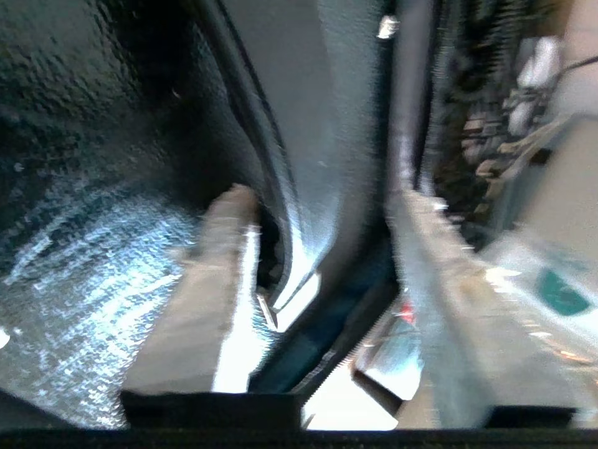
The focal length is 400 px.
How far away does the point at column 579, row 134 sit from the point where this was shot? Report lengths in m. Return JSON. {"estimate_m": 0.791}
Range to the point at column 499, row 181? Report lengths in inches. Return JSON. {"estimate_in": 28.7}
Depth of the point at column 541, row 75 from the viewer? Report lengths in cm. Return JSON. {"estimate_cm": 65.4}
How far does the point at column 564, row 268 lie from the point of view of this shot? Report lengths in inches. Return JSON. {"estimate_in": 23.4}
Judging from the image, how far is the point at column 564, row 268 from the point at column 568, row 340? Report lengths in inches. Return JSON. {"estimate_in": 4.1}
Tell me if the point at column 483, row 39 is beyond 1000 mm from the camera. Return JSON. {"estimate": false}
